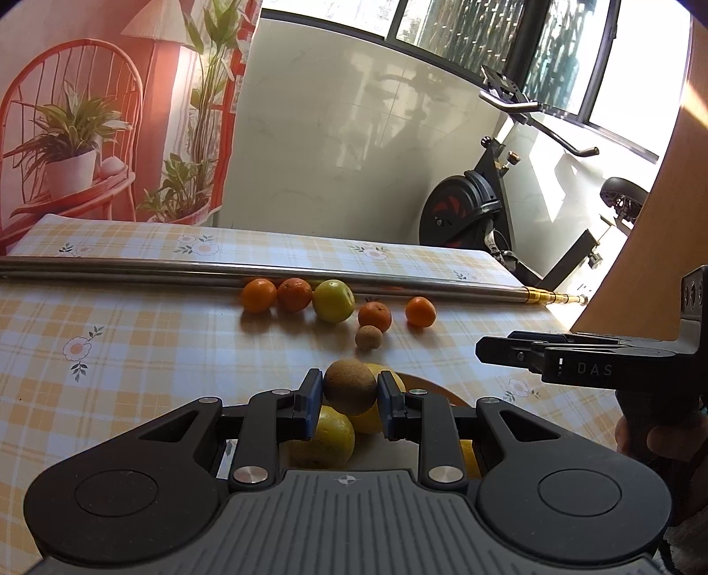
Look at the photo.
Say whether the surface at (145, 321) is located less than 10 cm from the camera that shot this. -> no
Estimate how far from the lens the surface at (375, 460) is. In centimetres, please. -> about 24 cm
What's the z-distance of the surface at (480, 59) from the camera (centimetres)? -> about 135 cm
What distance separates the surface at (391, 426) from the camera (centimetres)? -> about 10 cm
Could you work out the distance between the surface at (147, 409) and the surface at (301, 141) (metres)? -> about 1.33 m
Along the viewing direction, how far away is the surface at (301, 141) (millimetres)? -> about 1300 mm
